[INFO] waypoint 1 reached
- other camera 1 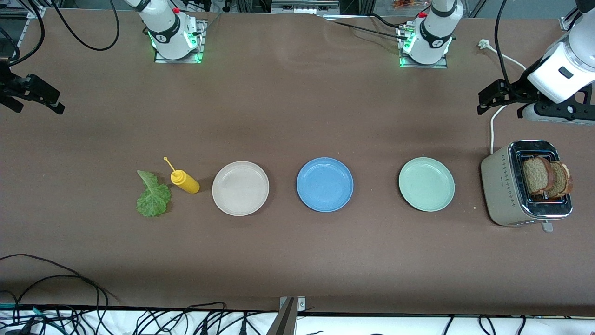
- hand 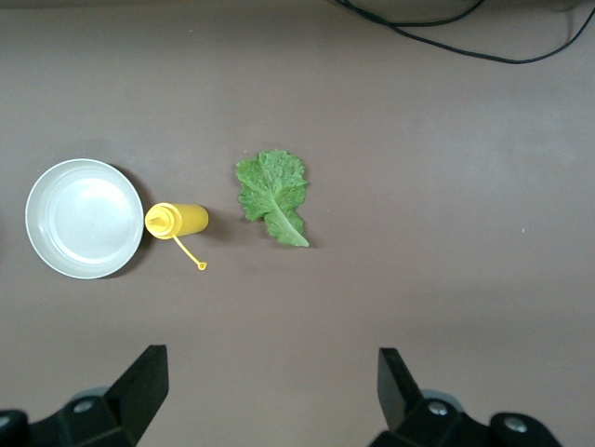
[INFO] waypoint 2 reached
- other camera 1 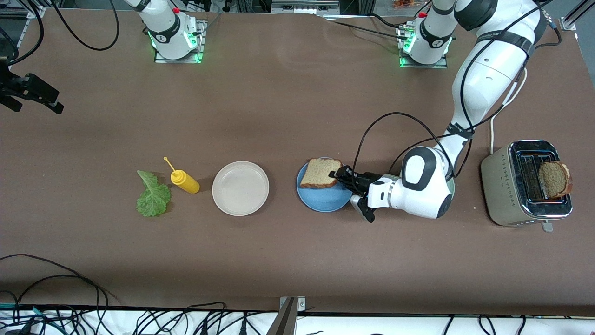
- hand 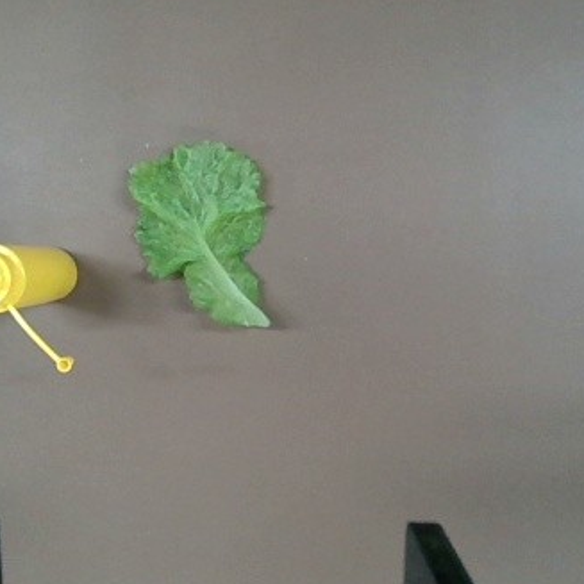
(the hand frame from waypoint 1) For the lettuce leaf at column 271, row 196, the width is 10.8 centimeters.
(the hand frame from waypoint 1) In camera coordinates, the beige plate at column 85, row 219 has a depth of 60.6 centimeters.
